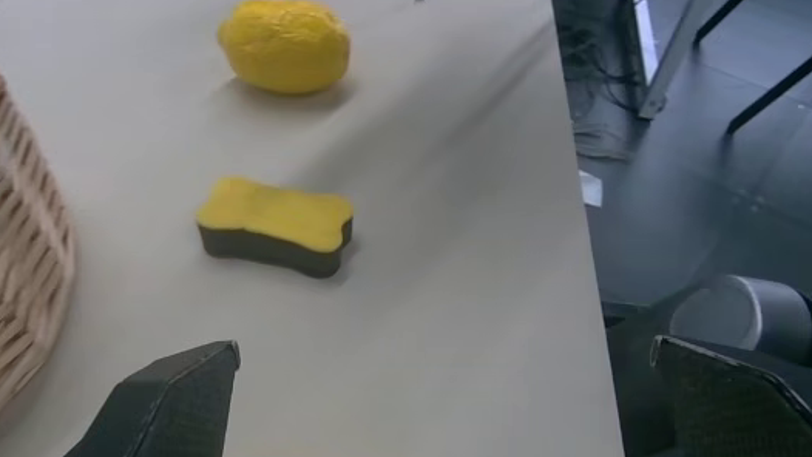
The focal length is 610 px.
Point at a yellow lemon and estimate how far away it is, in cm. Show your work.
Location: (287, 47)
Edge pixels: (221, 46), (349, 46)
Size in the image = 349 - 221 = 128 px
Real size ≈ 7.3 cm
Distance from the camera = focal length · real size / size in the image = 610 · 7.3 / 128 = 34.8 cm
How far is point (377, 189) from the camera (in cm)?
32.4
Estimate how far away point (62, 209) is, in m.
0.250
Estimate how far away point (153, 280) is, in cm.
28.4
